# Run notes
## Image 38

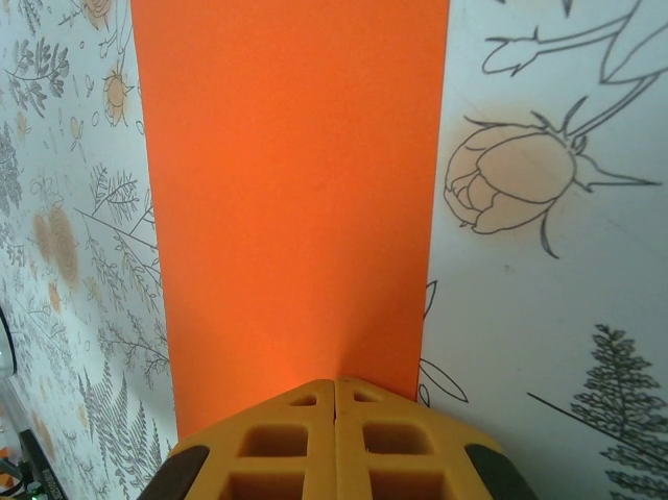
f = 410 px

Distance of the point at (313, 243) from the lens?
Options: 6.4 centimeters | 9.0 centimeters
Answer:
9.0 centimeters
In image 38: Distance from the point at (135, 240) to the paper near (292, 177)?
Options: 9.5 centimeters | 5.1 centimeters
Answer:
9.5 centimeters
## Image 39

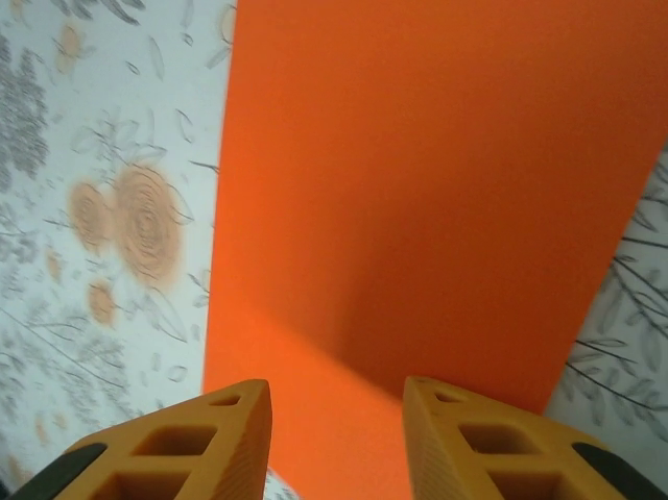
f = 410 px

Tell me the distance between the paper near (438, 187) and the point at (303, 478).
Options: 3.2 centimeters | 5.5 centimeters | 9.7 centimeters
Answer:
9.7 centimeters
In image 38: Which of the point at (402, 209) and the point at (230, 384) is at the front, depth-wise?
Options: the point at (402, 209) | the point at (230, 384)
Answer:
the point at (402, 209)
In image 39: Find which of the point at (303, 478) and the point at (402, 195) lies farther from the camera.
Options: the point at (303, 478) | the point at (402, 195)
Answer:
the point at (303, 478)
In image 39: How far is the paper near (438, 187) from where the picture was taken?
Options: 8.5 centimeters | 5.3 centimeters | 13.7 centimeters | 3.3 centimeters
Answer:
8.5 centimeters
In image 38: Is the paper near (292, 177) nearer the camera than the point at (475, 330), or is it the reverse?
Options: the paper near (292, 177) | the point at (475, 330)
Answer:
the point at (475, 330)
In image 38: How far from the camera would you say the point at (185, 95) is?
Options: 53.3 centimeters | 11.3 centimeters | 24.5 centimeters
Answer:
11.3 centimeters
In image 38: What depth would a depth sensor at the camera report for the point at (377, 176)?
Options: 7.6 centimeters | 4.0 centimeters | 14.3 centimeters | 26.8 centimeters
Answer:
7.6 centimeters
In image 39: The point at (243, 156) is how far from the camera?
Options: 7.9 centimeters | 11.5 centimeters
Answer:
11.5 centimeters
